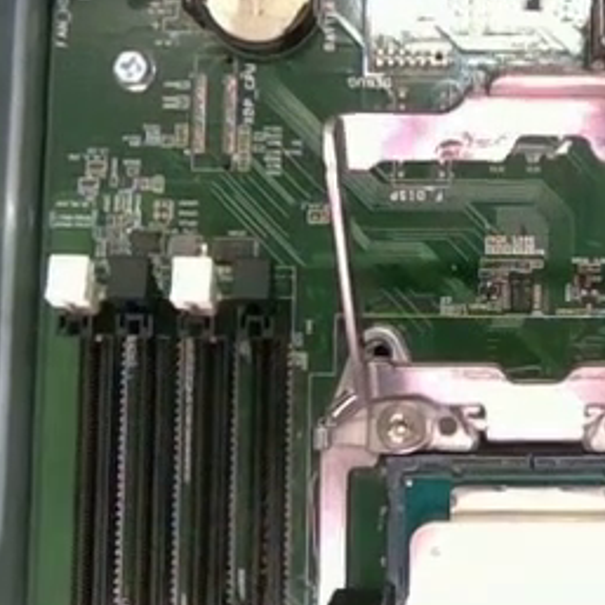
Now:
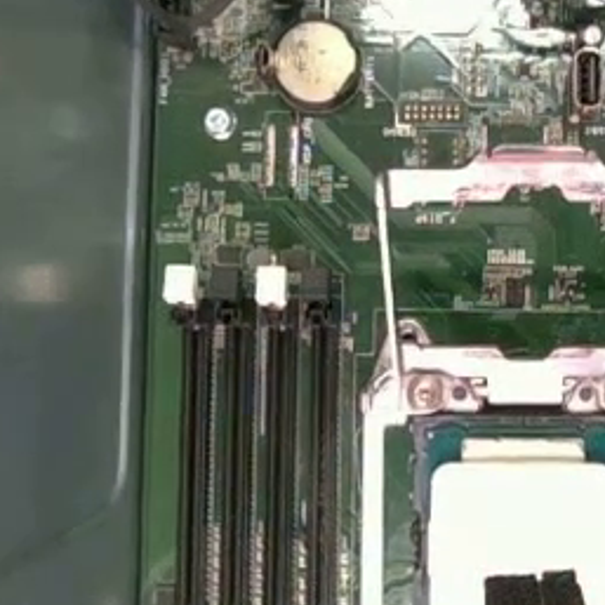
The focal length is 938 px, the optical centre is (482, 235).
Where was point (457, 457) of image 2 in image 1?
[445, 512]
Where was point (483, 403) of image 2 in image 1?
[480, 439]
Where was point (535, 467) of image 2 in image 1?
[548, 525]
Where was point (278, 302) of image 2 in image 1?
[203, 304]
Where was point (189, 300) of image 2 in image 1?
[82, 301]
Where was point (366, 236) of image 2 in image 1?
[324, 218]
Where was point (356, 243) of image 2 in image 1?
[313, 228]
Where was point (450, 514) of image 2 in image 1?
[435, 588]
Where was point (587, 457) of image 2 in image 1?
out of view
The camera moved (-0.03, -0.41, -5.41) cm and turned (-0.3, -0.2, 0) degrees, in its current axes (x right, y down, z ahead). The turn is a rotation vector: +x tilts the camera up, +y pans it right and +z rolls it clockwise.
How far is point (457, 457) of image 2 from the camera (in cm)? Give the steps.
Match in image 1: (445, 512)
Lens distortion: small
With the camera's turn undone = (445, 512) rotated by (0.3, 0.2, 0) degrees = (448, 507)
Parallax in y = 507 - 457 = 50 px
Pixels from centre = 507 - 235 = 272 px
Depth = (focal length * move down - pixels from centre * move ahead) / parallax = (938 * (-0.41) - 272 * (-5.41)) / 50 = (-384.58 - (-1471.52)) / 50 = 1086.94 / 50 = 21.7 cm
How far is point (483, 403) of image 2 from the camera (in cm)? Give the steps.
Match in image 1: (480, 439)
Lens distortion: small
With the camera's turn undone = (480, 439) rotated by (0.3, 0.2, 0) degrees = (483, 434)
Parallax in y = 434 - 403 = 31 px
Pixels from centre = 434 - 235 = 199 px
Depth = (focal length * move down - pixels from centre * move ahead) / parallax = (938 * (-0.41) - 199 * (-5.41)) / 31 = (-384.58 - (-1076.59)) / 31 = 692.01 / 31 = 22.3 cm
